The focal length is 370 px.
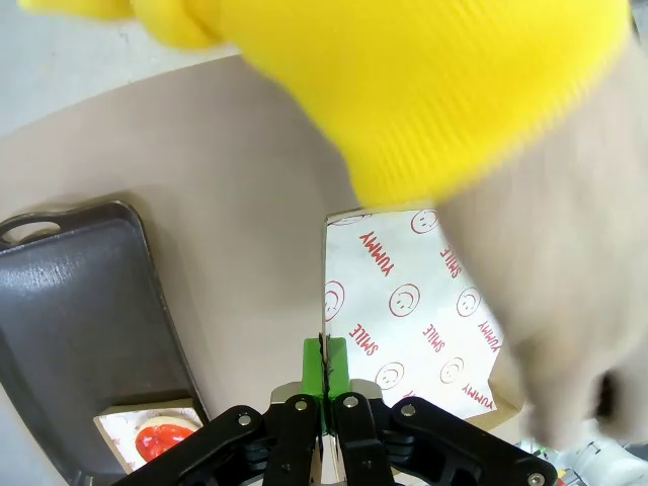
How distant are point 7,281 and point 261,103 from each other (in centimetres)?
35.2

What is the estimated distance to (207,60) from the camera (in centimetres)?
29.5

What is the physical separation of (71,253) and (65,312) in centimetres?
7.0

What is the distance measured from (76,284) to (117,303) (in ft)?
0.172

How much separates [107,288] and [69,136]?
16.0 centimetres

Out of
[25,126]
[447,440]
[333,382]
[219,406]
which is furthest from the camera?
[219,406]

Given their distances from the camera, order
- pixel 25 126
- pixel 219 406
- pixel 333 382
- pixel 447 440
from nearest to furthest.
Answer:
pixel 447 440
pixel 333 382
pixel 25 126
pixel 219 406

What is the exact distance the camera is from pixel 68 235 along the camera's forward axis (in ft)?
1.017

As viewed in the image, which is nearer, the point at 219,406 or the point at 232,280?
the point at 232,280

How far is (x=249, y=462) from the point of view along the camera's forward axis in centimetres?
9.2

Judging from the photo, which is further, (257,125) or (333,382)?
(257,125)

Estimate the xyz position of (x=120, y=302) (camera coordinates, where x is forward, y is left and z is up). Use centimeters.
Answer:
(33.4, 20.7, -5.6)

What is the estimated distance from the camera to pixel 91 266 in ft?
1.053

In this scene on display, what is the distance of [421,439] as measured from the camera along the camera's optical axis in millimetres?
90

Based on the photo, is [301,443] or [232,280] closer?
[301,443]

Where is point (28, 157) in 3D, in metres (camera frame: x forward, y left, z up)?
(0.286, 0.308, 0.094)

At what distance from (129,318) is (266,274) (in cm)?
15.4

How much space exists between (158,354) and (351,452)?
333 mm

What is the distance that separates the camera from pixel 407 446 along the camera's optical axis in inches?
3.67

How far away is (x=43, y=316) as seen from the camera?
324mm

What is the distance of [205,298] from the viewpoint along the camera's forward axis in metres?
0.349

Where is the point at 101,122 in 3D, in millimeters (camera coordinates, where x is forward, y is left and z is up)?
(293, 213, 121)

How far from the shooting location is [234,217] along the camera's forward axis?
0.334m
